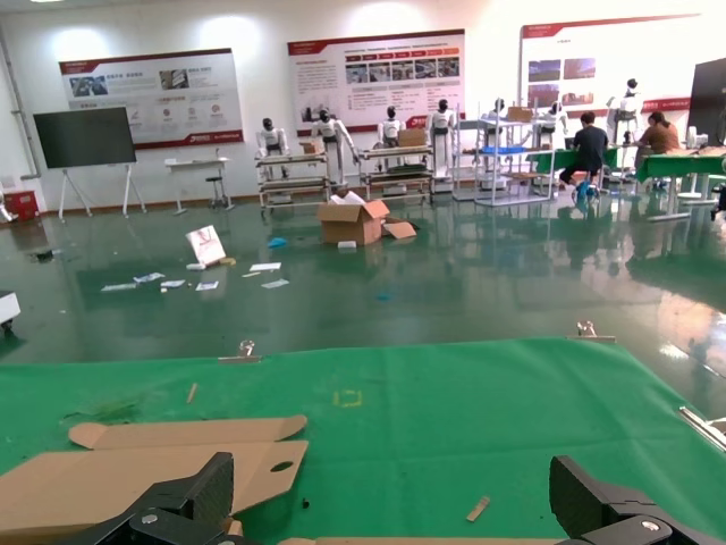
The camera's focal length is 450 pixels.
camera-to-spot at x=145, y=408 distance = 63 cm.
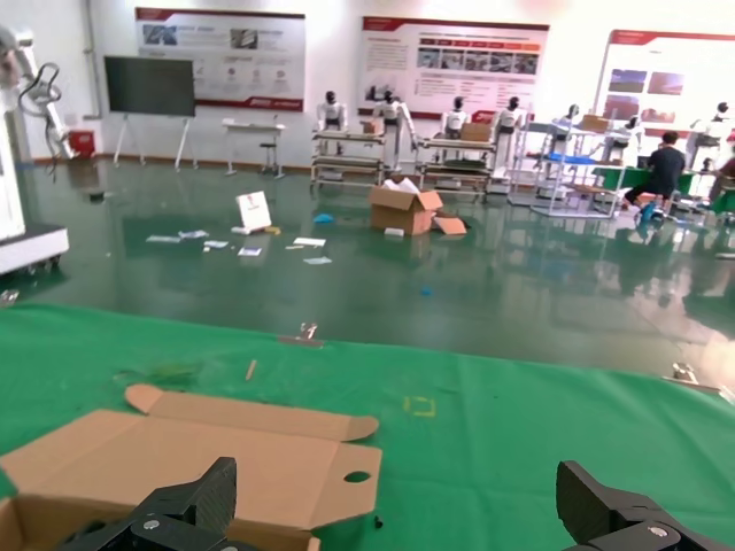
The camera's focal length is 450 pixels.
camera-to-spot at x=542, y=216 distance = 609 cm.
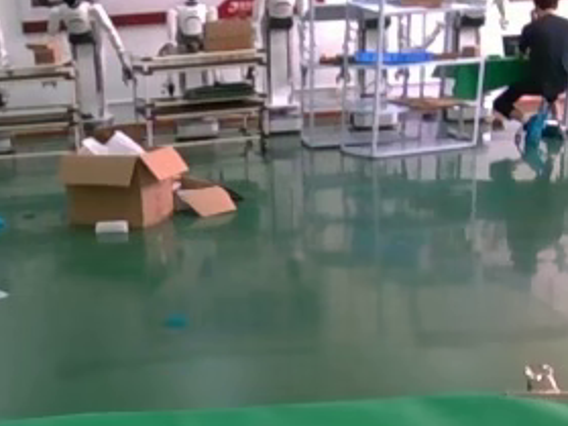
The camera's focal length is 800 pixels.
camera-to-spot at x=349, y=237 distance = 450 cm.
